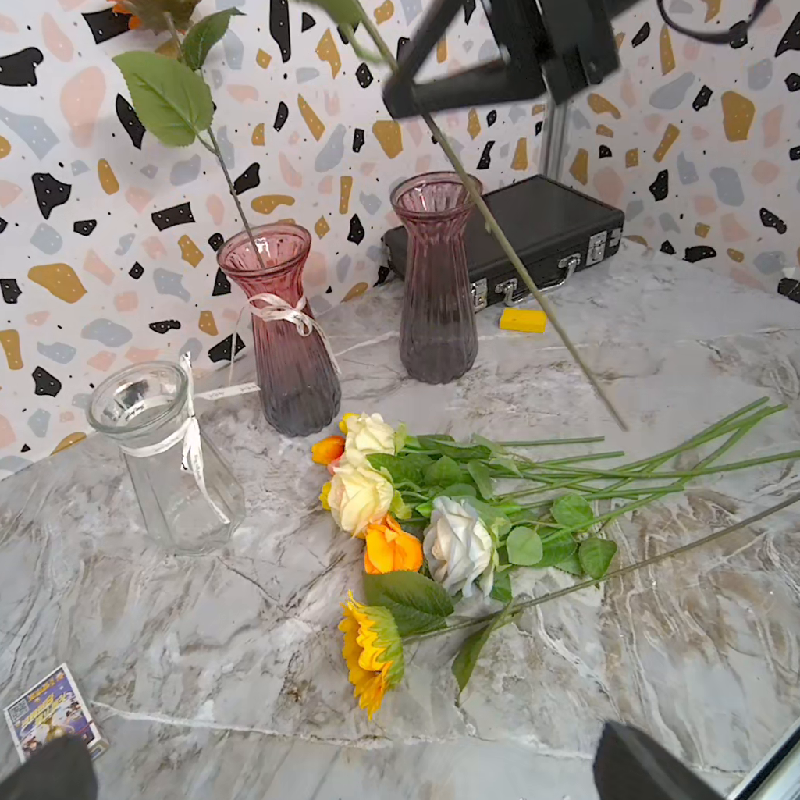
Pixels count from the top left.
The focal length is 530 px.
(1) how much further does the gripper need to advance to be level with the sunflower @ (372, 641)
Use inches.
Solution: About 9 inches.
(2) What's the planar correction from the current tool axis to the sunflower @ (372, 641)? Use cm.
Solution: 2 centimeters to the right / 21 centimeters down.
